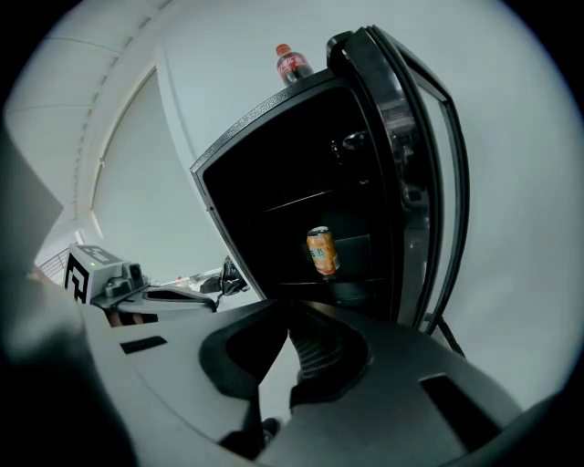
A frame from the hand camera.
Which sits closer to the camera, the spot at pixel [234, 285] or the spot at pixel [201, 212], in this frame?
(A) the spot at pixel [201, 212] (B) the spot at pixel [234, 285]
A
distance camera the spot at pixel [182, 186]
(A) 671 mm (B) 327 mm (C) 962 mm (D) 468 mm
A
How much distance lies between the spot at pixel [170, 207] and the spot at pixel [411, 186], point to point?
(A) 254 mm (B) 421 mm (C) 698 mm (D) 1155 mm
D
